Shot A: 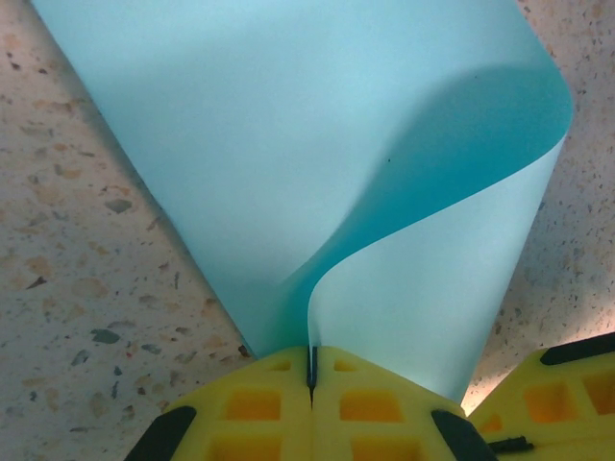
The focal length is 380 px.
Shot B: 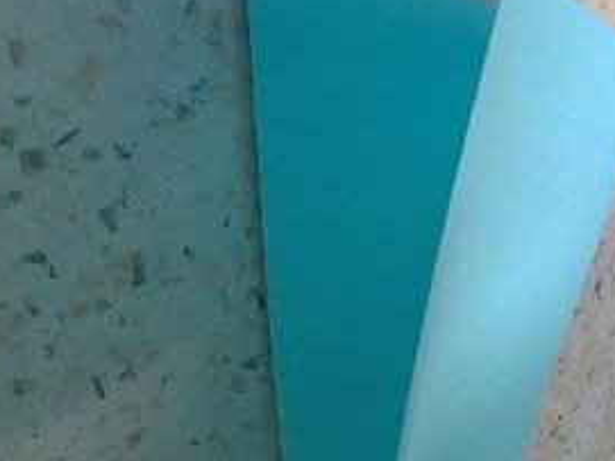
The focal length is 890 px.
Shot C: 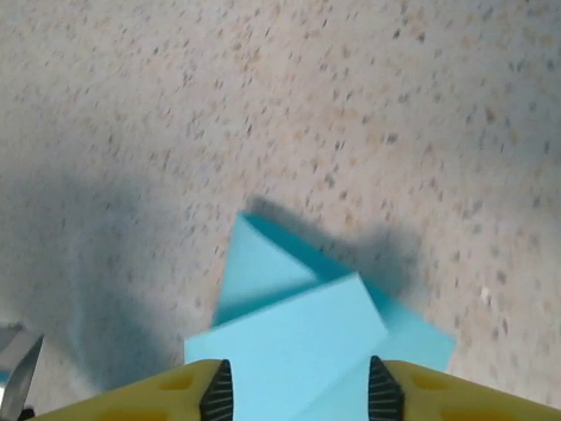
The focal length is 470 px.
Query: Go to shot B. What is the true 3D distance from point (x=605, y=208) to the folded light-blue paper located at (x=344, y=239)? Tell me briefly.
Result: Around 9.2 cm, point to point.
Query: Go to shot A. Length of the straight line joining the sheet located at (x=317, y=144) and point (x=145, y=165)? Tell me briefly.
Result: Approximately 3.7 cm.
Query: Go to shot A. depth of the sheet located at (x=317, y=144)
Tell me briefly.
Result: Maybe 8.5 cm.
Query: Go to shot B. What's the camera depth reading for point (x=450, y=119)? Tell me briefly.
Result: About 14.7 cm.
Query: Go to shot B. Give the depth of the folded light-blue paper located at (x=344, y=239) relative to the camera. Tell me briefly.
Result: That's 13.9 cm.
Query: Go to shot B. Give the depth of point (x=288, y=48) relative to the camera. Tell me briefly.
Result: I'd estimate 12.3 cm.
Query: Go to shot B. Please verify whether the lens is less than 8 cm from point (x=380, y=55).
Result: Nope.
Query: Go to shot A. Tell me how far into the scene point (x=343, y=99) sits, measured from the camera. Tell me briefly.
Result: About 8.5 cm from the camera.
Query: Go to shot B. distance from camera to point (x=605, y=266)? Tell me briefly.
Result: About 21.2 cm from the camera.
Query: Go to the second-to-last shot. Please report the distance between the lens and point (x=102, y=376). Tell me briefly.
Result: Estimated at 11.8 cm.
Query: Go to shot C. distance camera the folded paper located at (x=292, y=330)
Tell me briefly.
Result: Around 16.0 cm.
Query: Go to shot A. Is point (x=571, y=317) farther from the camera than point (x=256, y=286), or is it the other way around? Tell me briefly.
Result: Probably point (x=571, y=317).
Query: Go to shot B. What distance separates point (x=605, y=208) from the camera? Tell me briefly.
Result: That's 20.5 cm.
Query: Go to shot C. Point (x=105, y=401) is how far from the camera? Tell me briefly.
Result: It's roughly 7.1 cm from the lens.
